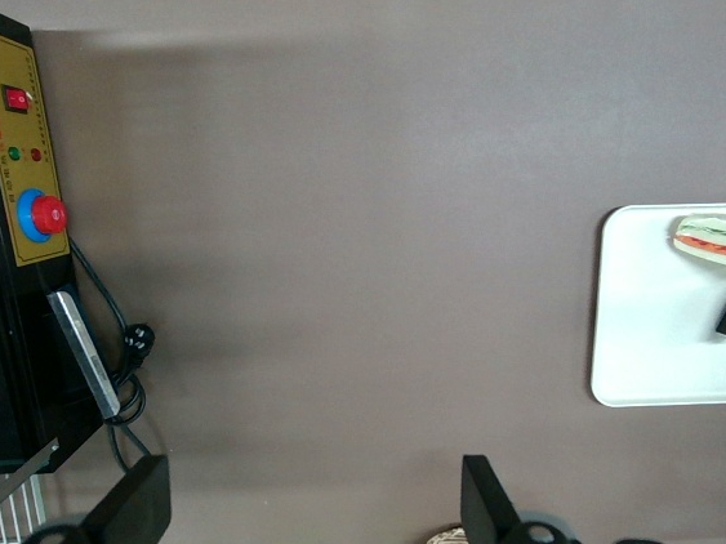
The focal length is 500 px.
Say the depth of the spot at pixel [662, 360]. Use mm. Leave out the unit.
622
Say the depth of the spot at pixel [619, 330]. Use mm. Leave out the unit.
616
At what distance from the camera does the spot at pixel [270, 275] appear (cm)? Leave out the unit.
60.4
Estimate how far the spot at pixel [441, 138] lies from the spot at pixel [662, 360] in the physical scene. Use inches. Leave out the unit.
15.5
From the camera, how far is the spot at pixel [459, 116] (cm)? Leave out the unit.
57.1
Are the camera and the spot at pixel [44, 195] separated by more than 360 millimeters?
yep
